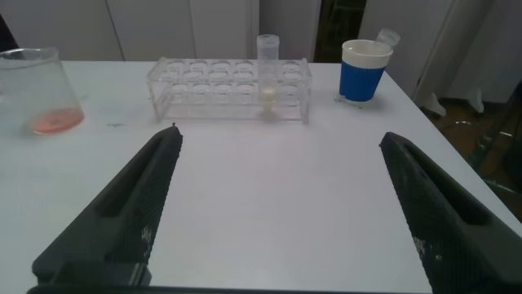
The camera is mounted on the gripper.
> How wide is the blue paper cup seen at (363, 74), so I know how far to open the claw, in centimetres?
Maybe 6.4 cm.
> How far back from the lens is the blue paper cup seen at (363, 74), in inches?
About 16.4 in.
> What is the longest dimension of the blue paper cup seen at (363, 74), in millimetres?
I make the blue paper cup seen at (363, 74) about 103 mm.
